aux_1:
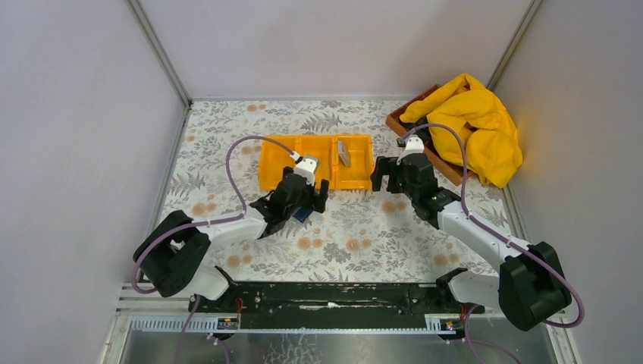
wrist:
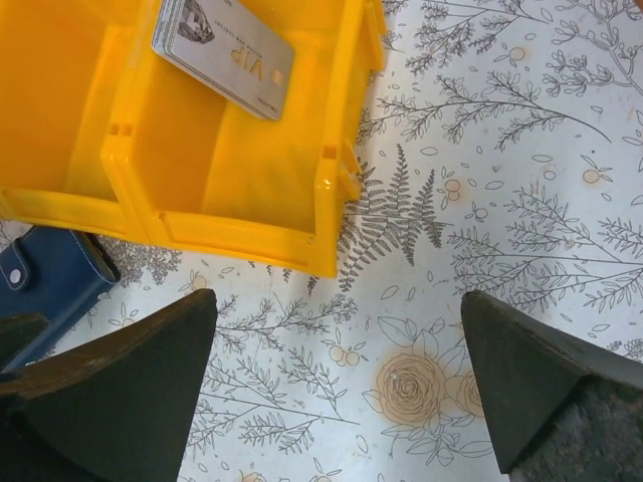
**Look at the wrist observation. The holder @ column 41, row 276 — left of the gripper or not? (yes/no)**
yes

